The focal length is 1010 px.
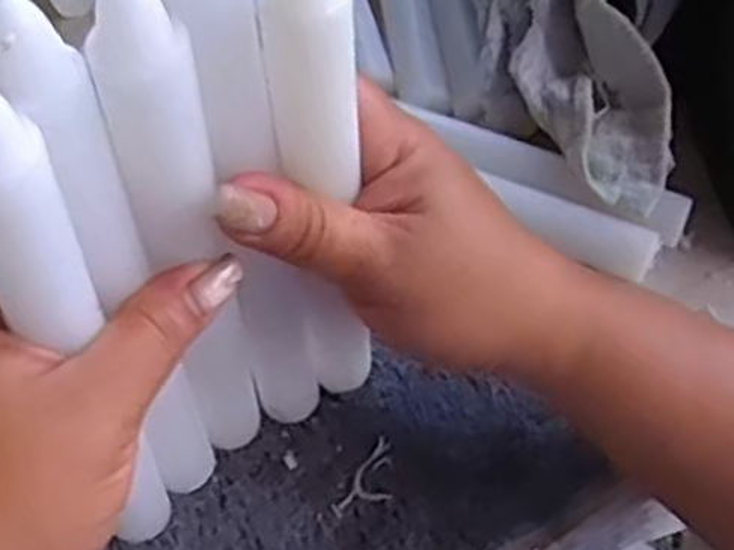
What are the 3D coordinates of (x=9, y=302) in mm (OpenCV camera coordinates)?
(-83, 7, 245)

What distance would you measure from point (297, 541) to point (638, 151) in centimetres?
20.9

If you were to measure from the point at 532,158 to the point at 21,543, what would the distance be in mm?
266

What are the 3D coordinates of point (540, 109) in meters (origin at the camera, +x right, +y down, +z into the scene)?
(0.075, -0.070, 0.432)

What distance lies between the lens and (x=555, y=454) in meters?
0.368

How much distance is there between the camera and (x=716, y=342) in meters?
0.308

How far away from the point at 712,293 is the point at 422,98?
154 mm

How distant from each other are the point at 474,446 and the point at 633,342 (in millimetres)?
89

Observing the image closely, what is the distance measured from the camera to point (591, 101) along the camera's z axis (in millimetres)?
420

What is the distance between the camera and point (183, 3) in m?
0.234

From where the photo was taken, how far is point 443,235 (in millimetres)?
290

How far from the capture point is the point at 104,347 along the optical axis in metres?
0.260

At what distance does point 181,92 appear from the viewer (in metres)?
0.243

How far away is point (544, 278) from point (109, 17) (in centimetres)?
14.5

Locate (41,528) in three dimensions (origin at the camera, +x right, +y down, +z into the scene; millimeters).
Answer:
(-76, 60, 242)

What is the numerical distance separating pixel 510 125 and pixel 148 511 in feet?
0.725

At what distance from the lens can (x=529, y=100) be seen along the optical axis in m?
0.433

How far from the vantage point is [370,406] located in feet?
1.242
